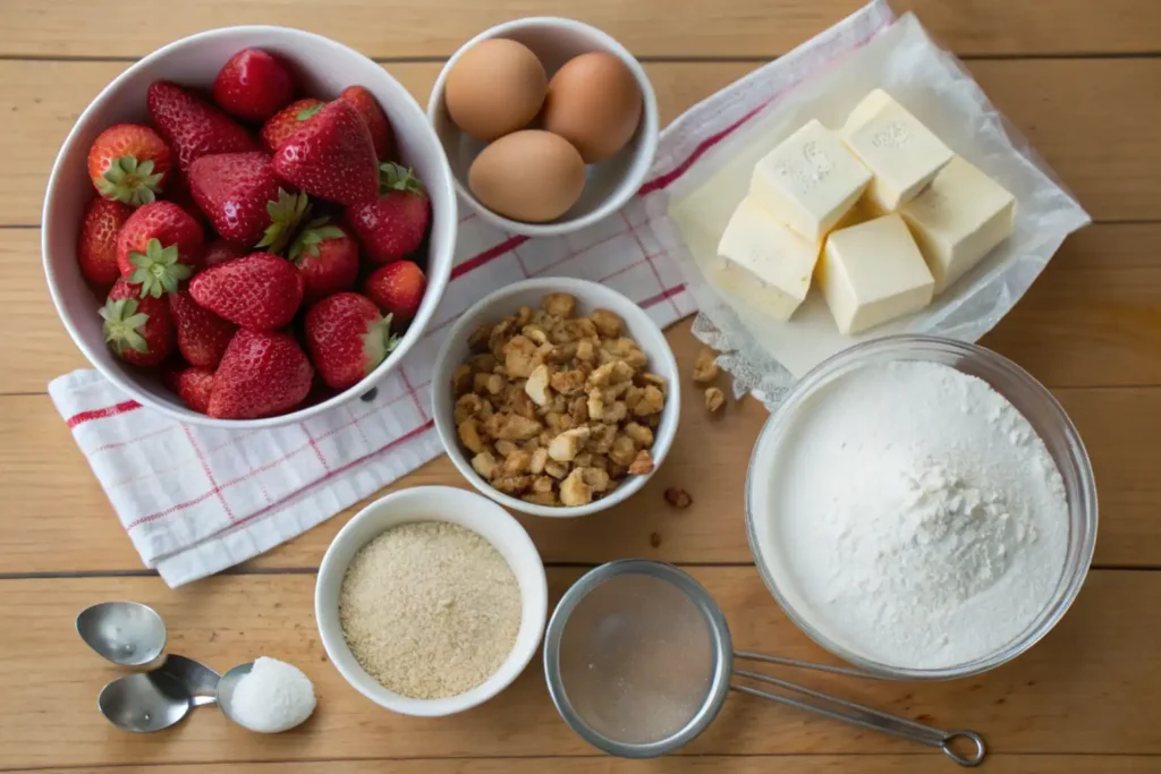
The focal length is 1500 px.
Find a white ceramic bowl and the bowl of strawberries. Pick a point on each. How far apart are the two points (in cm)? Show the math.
White ceramic bowl: pixel (201, 71), depth ≈ 72.1 cm
Bowl of strawberries: pixel (247, 226), depth ≈ 68.8 cm
Offset in the image plane ≈ 8.3 cm
Depth offset = 72.1 - 68.8 = 3.3 cm
Straight-line distance = √(offset in the image plane² + depth offset²) = √(8.3² + 3.3²) = 8.9 cm
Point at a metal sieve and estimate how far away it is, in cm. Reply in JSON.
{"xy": [674, 668], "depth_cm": 77.3}
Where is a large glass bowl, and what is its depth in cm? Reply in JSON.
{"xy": [1034, 416], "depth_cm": 78.3}
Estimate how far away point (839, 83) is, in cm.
82.3
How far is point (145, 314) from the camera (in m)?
0.693
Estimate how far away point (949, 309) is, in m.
0.800
